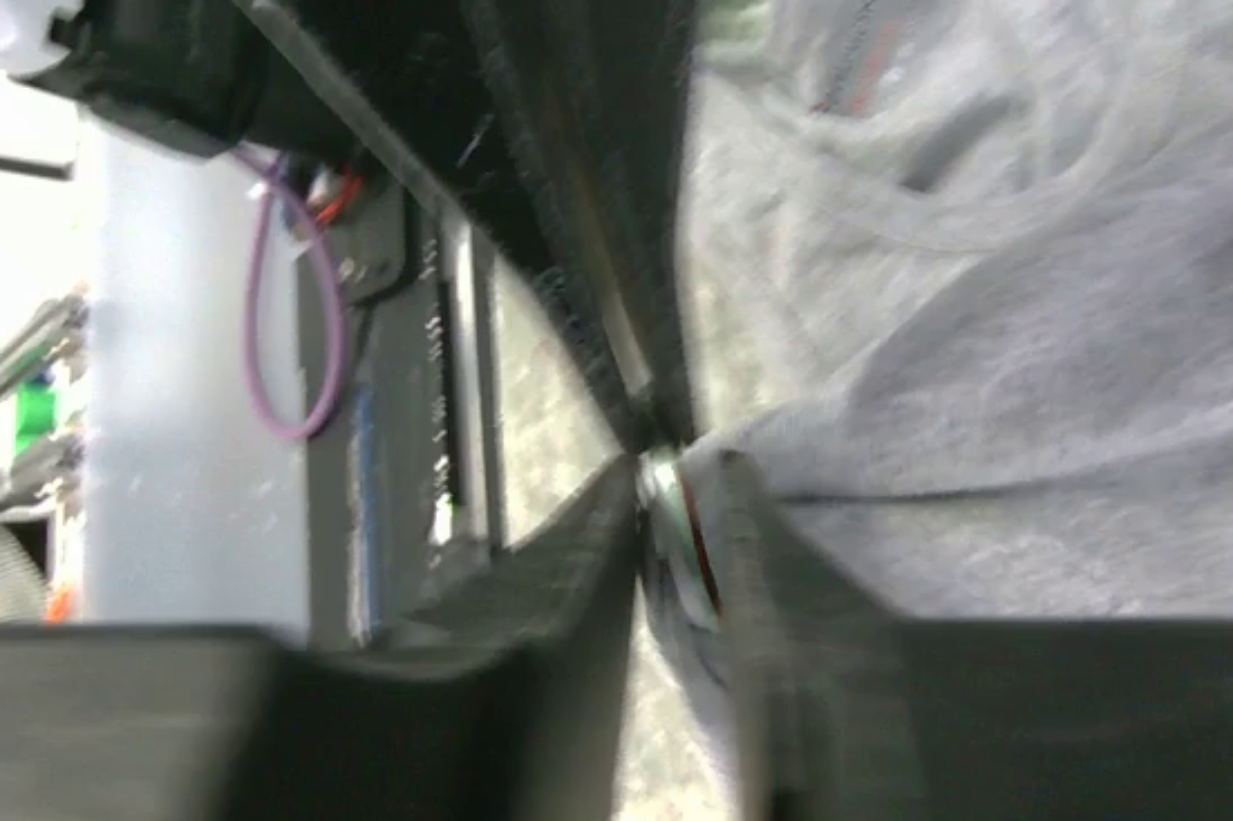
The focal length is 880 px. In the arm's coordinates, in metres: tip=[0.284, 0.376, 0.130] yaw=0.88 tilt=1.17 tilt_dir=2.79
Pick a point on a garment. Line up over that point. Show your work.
Garment: at (1046, 164)
Spot straight below the gripper: (914, 484)
Gap right in the picture ≈ 0.031 m
Gap up in the picture ≈ 0.082 m
Picture right, in the arm's axes = (cos(yaw), sin(yaw)) = (cos(0.88), sin(0.88)) = (0.637, 0.771)
Picture up, in the arm's axes = (-sin(yaw), cos(yaw)) = (-0.771, 0.637)
Move = gap right × picture right + gap up × picture up = 0.031 × (0.637, 0.771) + 0.082 × (-0.771, 0.637) = (-0.043, 0.076) m
Target = tip + move = (0.284, 0.376) + (-0.043, 0.076) = (0.241, 0.452) m
Length of the move = √((-0.043)² + 0.076²) = 0.087 m
Lined up to begin with (within 0.02 m)? 0.087 ≥ 0.02, so no
